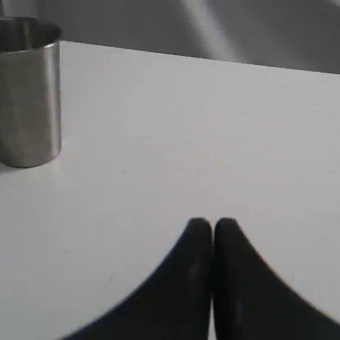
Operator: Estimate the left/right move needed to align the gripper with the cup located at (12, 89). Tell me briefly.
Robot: Should be 163 millimeters left.
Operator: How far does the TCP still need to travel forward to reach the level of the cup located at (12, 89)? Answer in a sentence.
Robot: It's 239 millimeters.
